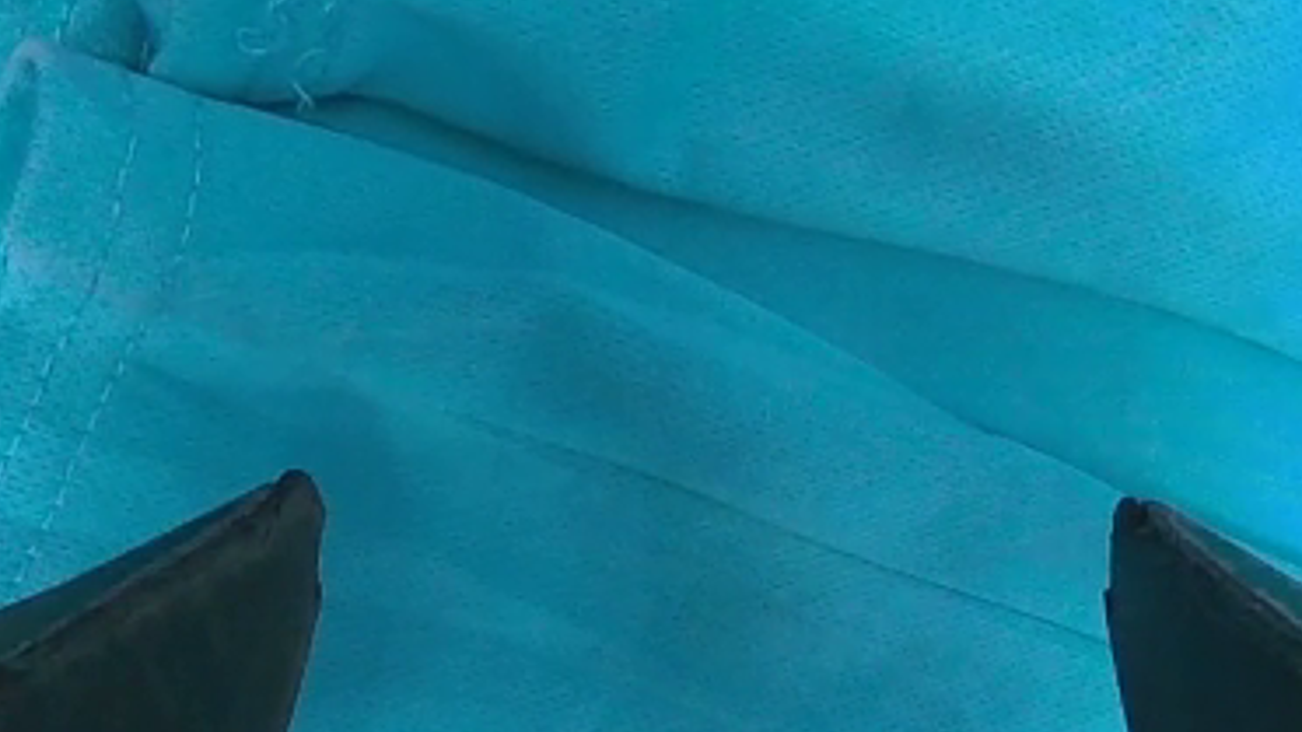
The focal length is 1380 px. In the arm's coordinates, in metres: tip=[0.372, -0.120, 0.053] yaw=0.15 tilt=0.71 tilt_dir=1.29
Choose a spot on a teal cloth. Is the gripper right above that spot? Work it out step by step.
Teal cloth: at (750, 61)
Going straight down, the gripper lands at: (641, 441)
Error right in the picture ≈ 0.015 m
Error up in the picture ≈ 0.047 m
Picture right, in the arm's axes = (cos(yaw), sin(yaw)) = (cos(0.15), sin(0.15)) = (0.989, 0.149)
Picture up, in the arm's axes = (-sin(yaw), cos(yaw)) = (-0.149, 0.989)
Move = error right × picture right + error up × picture up = 0.015 × (0.989, 0.149) + 0.047 × (-0.149, 0.989) = (0.008, 0.049) m
Target = tip + move = (0.372, -0.120) + (0.008, 0.049) = (0.380, -0.071) m
Distance to move = √(0.008² + 0.049²) = 0.050 m
Lined up (within 0.02 m)? 0.050 ≥ 0.02, so no
